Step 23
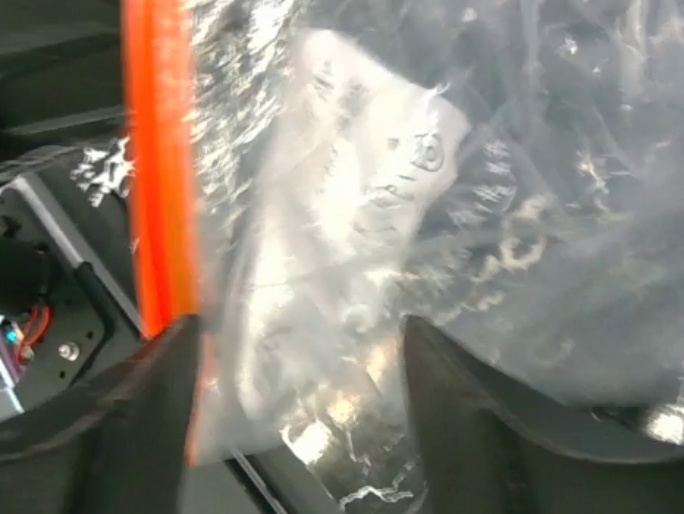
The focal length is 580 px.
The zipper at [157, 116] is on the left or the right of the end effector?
The zipper at [157, 116]? left.

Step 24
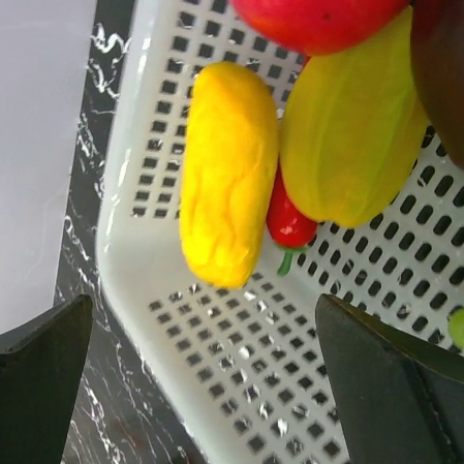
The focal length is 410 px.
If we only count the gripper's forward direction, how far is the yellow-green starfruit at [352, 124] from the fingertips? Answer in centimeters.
6.5 centimeters.

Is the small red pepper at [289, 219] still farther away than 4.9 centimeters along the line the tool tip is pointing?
yep

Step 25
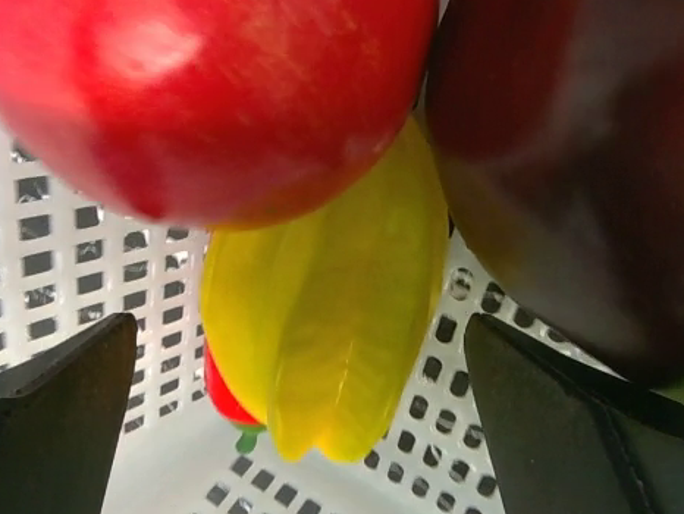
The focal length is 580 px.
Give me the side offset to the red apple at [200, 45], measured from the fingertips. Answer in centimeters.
1.4 centimeters to the left, more or less.

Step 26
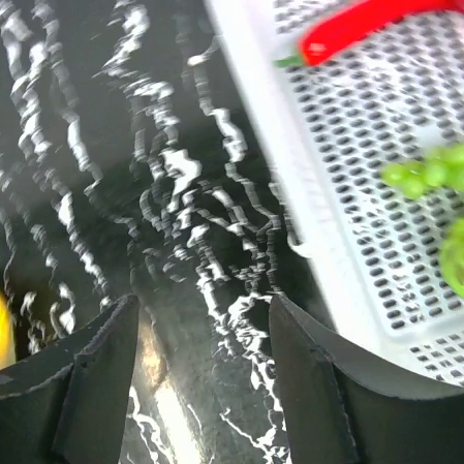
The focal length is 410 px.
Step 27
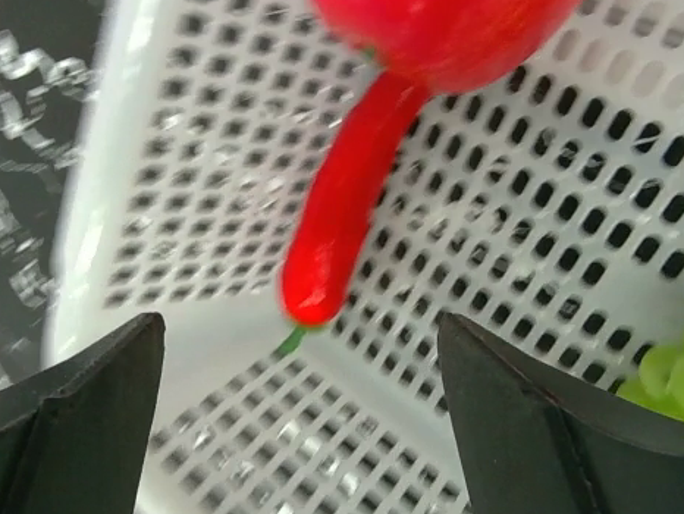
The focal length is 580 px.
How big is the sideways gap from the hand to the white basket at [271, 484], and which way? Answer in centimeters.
It comes to 1.2 centimeters to the left.

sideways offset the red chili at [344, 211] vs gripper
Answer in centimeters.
About 1.7 centimeters to the right, I think.

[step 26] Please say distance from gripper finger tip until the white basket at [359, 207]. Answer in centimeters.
24.1 centimeters away.

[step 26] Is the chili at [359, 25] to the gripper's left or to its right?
Should be right.

